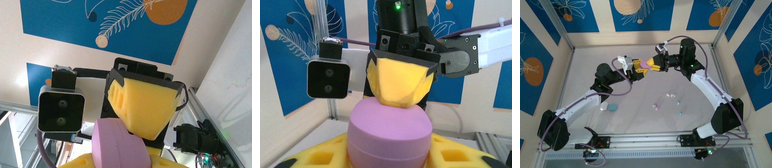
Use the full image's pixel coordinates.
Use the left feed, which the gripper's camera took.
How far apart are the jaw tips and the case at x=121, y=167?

It's 2.3 centimetres.

